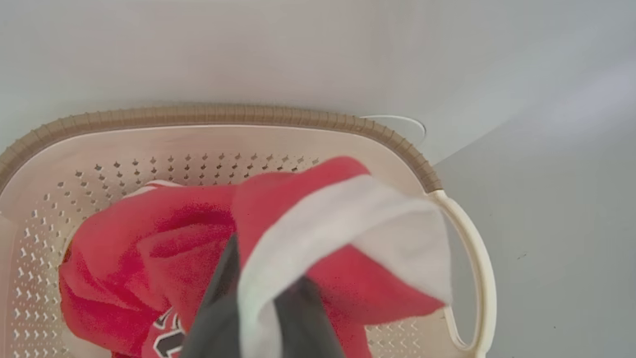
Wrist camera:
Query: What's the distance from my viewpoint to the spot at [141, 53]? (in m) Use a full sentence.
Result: Seen from the camera, the spot at [141, 53] lies at a depth of 0.199 m.
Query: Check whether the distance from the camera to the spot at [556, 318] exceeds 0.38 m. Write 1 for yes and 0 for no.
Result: 1
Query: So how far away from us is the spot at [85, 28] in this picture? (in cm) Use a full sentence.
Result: The spot at [85, 28] sits 17.6 cm from the camera.
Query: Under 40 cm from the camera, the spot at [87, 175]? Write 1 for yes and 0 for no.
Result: 1
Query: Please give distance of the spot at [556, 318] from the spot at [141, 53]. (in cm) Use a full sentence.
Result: Between the spot at [556, 318] and the spot at [141, 53], the distance is 51.3 cm.
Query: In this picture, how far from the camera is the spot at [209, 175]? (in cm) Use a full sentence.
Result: Looking through the camera, the spot at [209, 175] is about 30.9 cm away.
